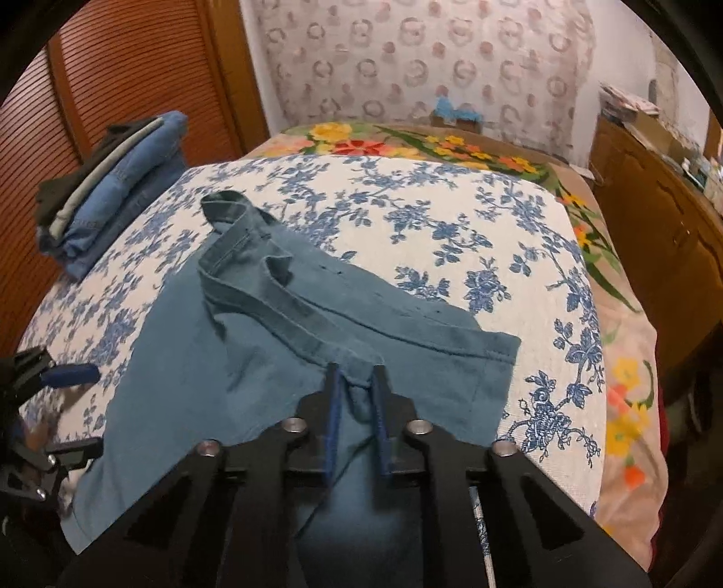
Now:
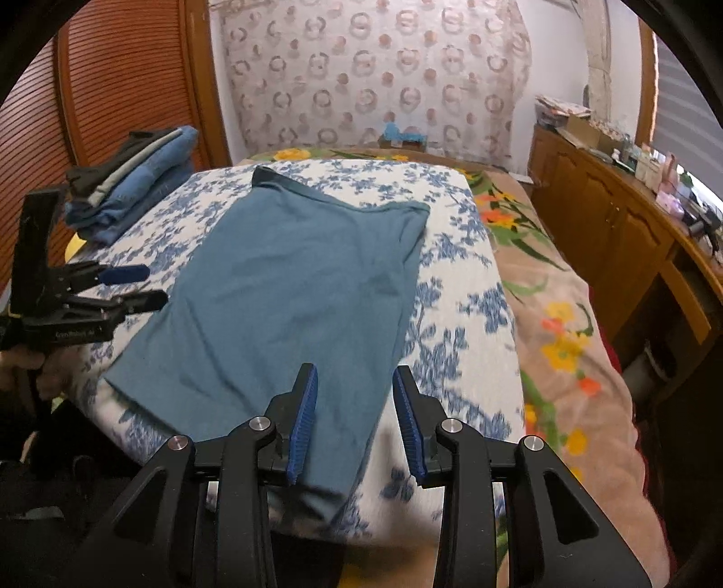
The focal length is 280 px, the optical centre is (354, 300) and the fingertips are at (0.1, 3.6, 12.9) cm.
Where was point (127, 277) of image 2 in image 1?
[71, 380]
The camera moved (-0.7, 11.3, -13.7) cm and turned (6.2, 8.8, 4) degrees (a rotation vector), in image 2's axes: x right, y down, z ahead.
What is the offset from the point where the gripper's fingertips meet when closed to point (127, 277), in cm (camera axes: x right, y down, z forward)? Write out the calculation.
Match in image 1: (71, 380)
Lens distortion: too large to triangulate
Depth by eye ≈ 21.2 cm
Right of the camera ≈ -23.0 cm
Down from the camera ≈ -2.2 cm
Offset = (right, down, depth) - fingertips = (-23.0, -2.2, 21.2) - (0.1, 3.6, 12.9) = (-23.1, -5.8, 8.3) cm
Between the fingers? no
